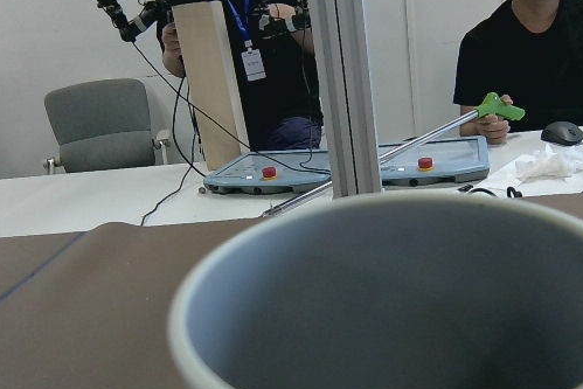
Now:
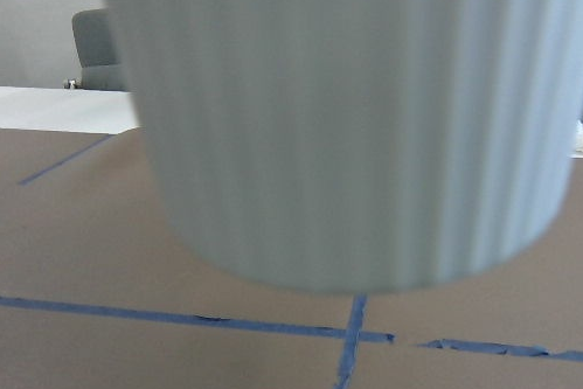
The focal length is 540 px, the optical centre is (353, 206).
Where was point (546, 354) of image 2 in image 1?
out of view
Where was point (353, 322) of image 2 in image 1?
out of view
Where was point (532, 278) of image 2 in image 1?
hidden
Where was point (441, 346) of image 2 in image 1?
out of view
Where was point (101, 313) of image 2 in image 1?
out of view
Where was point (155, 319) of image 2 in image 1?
out of view
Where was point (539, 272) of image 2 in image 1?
hidden
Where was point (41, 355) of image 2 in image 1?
out of view
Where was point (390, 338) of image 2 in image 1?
out of view
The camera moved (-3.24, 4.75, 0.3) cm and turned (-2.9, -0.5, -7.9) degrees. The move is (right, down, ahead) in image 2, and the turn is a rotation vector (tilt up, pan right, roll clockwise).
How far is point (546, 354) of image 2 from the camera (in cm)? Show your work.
In image 1: out of view, so can't triangulate
Estimated depth ≈ 34.6 cm
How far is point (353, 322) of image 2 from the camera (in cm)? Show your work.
In image 1: out of view, so can't triangulate
Estimated depth ≈ 37.4 cm
